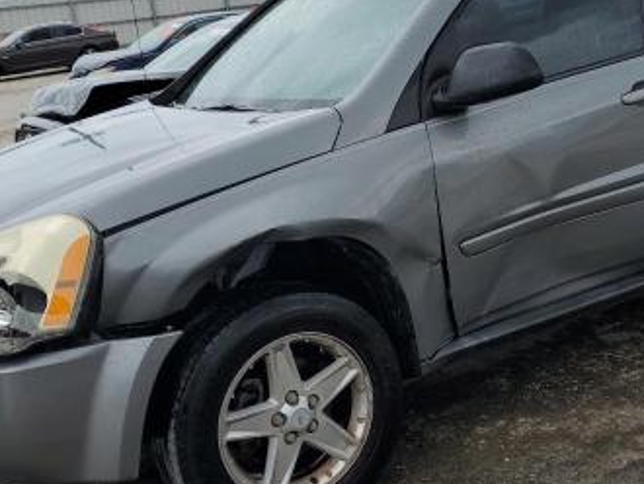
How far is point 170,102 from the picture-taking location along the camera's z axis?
4198 mm

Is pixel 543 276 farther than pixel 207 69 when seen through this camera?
No

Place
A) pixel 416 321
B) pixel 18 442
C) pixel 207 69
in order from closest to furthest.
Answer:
1. pixel 18 442
2. pixel 416 321
3. pixel 207 69

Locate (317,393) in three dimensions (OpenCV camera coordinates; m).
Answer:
(-0.01, 0.44, 3.06)

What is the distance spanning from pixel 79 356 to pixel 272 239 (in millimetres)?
606

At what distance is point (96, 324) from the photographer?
2.78 metres

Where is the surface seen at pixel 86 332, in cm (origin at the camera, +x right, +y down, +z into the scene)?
(-61, 24, 278)

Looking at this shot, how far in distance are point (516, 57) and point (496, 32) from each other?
314 millimetres

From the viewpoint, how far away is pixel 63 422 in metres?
2.77

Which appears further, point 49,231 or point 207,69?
point 207,69

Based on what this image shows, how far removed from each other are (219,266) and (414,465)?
1082 mm

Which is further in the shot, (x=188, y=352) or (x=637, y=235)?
(x=637, y=235)

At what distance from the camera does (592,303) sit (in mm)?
3590

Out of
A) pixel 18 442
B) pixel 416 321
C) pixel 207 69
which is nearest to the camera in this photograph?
pixel 18 442

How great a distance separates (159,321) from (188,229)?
258 mm

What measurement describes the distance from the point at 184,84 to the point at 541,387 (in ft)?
6.15

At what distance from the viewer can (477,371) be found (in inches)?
166

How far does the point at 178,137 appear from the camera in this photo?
3.37 m

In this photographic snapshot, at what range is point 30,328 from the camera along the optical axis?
276 centimetres

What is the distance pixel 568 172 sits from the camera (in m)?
3.47

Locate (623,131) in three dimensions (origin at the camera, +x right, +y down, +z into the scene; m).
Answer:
(1.05, -0.39, 3.58)

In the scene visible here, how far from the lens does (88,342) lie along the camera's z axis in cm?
279

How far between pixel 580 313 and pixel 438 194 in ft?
2.48
